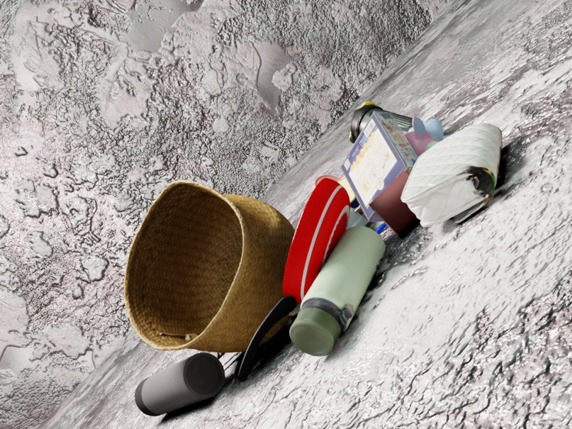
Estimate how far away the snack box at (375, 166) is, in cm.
117.5
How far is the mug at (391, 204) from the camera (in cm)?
108.8
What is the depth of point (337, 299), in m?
0.925
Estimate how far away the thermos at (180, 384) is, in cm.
125.0
